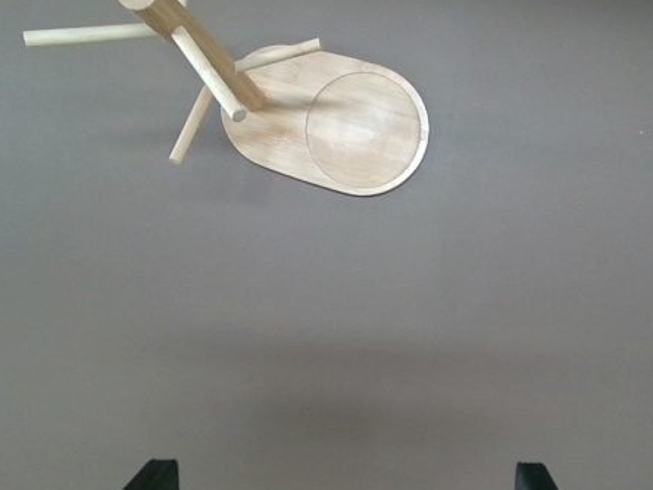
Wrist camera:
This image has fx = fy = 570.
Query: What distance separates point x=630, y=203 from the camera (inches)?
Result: 22.7 inches.
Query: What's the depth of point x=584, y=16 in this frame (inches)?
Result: 22.6 inches.
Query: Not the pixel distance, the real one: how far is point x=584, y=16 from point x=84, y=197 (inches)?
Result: 22.2 inches.
